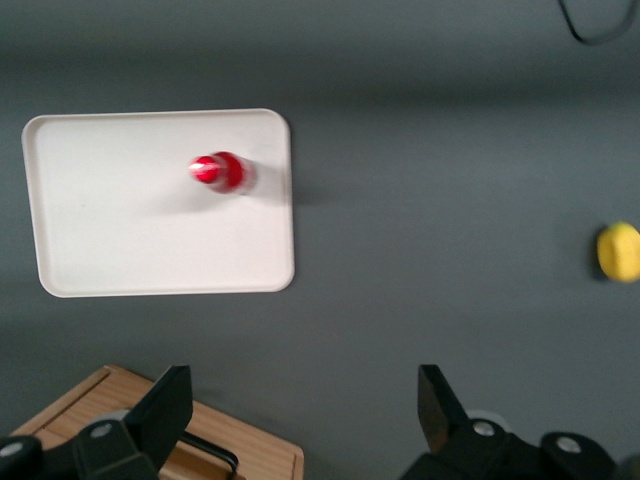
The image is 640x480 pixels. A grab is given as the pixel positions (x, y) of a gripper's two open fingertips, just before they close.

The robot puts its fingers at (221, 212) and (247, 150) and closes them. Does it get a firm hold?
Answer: No

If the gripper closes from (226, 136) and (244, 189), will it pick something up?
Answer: No

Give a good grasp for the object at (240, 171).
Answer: [[210, 135], [222, 206]]

